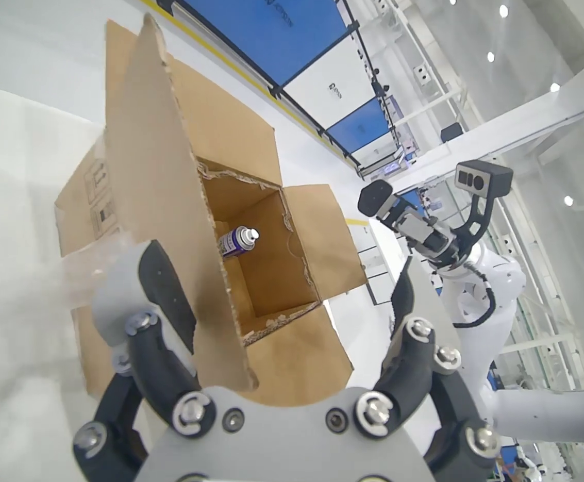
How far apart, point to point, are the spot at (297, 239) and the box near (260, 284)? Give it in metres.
0.13
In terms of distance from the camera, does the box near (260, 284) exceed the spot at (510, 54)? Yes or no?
no
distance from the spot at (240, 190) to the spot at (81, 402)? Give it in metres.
0.35
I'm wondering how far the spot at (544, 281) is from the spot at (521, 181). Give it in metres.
2.19
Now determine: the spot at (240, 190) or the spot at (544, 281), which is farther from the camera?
spot at (544, 281)
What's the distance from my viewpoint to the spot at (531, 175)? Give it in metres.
4.96
